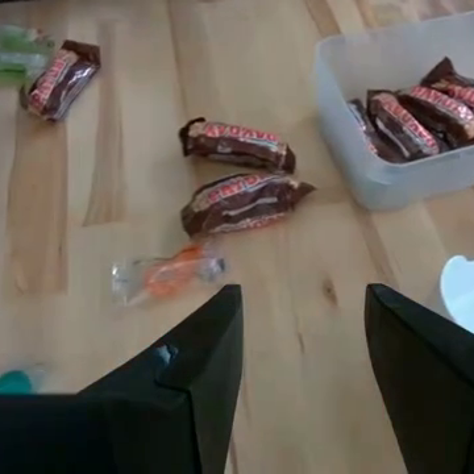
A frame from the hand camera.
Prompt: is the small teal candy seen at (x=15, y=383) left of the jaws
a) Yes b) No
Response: a

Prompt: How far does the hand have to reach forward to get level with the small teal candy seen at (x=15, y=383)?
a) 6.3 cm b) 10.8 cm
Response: b

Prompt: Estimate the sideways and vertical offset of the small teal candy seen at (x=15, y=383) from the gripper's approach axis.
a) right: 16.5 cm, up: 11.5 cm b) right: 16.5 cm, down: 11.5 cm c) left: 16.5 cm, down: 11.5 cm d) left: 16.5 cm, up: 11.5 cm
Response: c

